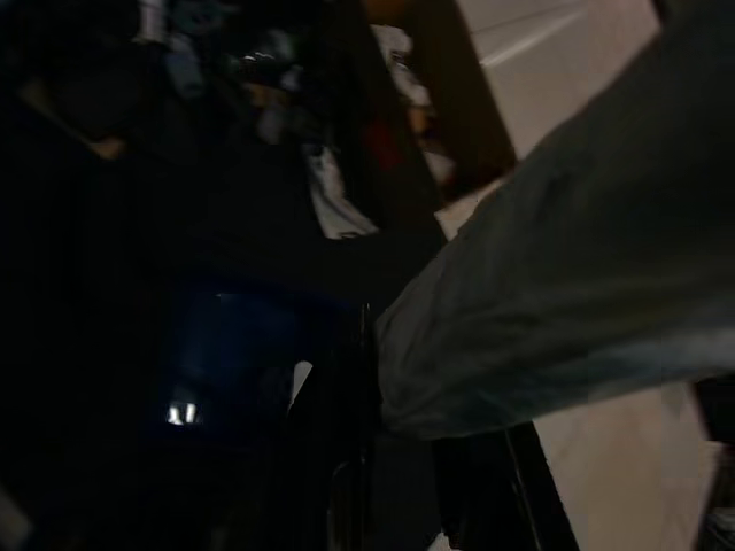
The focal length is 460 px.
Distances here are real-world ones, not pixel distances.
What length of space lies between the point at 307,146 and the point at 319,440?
38.0cm

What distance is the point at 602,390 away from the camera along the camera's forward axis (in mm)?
60

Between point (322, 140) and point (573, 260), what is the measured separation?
39.6 cm

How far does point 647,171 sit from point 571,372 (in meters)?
0.026

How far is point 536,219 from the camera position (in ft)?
0.171

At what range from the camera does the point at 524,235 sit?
0.177ft

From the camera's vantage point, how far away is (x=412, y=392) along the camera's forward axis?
0.215ft

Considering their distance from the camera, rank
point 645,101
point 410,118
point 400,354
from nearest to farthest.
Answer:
point 645,101 < point 400,354 < point 410,118

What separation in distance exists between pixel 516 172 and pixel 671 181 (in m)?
0.022

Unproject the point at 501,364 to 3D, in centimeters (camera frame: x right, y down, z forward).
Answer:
(1.7, 1.2, 6.1)

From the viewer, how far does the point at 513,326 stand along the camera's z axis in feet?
0.188

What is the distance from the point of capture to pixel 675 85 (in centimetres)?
3.8

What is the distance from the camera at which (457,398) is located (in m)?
0.063

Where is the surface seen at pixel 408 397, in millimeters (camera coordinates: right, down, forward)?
(5, 18, 67)

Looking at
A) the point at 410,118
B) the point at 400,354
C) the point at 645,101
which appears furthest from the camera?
the point at 410,118

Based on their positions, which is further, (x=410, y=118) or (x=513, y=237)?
(x=410, y=118)

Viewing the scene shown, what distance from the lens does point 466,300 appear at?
0.062 m

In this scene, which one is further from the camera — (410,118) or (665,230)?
(410,118)

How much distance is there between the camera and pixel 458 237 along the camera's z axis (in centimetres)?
7.1

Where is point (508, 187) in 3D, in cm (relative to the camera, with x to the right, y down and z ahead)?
(1.8, -1.2, 6.0)

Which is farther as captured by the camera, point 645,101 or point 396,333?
point 396,333

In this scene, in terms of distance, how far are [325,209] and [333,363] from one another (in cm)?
35.7
